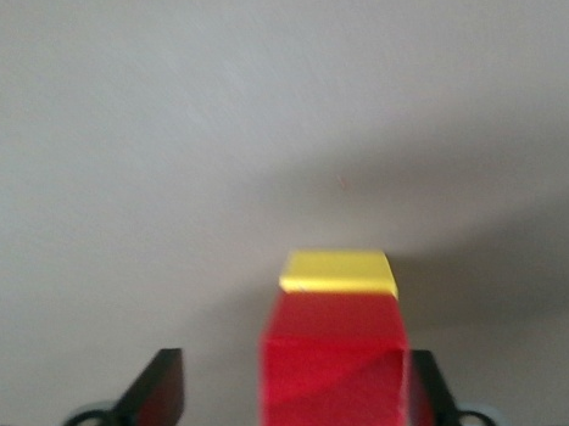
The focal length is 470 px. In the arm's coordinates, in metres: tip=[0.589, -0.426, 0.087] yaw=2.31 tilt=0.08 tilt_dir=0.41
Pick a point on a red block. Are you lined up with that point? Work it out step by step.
Red block: pixel (334, 397)
Spot straight below the gripper: (296, 362)
Error right in the picture ≈ 0.013 m
Error up in the picture ≈ -0.014 m
Picture right, in the arm's axes = (cos(yaw), sin(yaw)) = (cos(2.31), sin(2.31)) = (-0.674, 0.739)
Picture up, in the arm's axes = (-sin(yaw), cos(yaw)) = (-0.739, -0.674)
Move = error right · picture right + error up · picture up = 0.013 · (-0.674, 0.739) + (-0.014) · (-0.739, -0.674) = (0.002, 0.019) m
New position = tip + move = (0.589, -0.426) + (0.002, 0.019) = (0.591, -0.407) m
Distance to move = √(0.002² + 0.019²) = 0.019 m
Lined up (within 0.02 m)? 0.019 < 0.02, so yes
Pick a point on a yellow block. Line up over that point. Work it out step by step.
Yellow block: pixel (338, 272)
Spot straight below the gripper: (296, 362)
Error right in the picture ≈ 0.014 m
Error up in the picture ≈ 0.010 m
Picture right, in the arm's axes = (cos(yaw), sin(yaw)) = (cos(2.31), sin(2.31)) = (-0.674, 0.739)
Picture up, in the arm's axes = (-sin(yaw), cos(yaw)) = (-0.739, -0.674)
Move = error right · picture right + error up · picture up = 0.014 · (-0.674, 0.739) + 0.010 · (-0.739, -0.674) = (-0.017, 0.004) m
New position = tip + move = (0.589, -0.426) + (-0.017, 0.004) = (0.572, -0.422) m
Distance to move = √((-0.017)² + 0.004²) = 0.017 m
Lined up to begin with (within 0.02 m)? 0.017 < 0.02, so yes
